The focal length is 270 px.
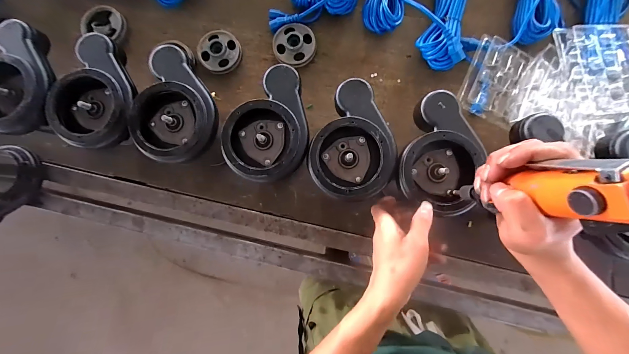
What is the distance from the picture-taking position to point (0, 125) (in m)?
0.402

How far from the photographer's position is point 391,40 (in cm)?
58.1

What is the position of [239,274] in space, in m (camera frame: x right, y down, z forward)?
(-0.417, 0.539, 1.476)

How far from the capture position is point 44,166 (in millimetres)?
574

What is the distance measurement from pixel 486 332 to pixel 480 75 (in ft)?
4.159

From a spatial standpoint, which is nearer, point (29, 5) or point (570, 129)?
point (570, 129)

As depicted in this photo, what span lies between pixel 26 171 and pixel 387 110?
0.777 meters

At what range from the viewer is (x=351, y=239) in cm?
53.7

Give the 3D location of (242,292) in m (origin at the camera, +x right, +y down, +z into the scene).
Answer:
(-0.413, 0.664, 1.536)

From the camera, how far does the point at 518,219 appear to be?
0.216 m

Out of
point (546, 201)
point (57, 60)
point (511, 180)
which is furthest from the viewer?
point (57, 60)

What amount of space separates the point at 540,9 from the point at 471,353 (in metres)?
0.660

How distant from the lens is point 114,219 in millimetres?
579

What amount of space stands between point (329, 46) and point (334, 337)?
542mm

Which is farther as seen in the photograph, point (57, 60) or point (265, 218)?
point (57, 60)

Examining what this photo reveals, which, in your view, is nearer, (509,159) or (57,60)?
(509,159)

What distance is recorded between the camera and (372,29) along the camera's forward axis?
22.07 inches

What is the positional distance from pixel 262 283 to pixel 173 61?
135.8 centimetres

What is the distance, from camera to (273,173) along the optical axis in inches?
14.58

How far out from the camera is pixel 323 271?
527mm

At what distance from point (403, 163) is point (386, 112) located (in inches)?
9.15

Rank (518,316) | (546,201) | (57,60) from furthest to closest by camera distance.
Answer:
(57,60) > (518,316) > (546,201)

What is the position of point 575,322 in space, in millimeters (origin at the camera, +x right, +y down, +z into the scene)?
(245, 136, 250)
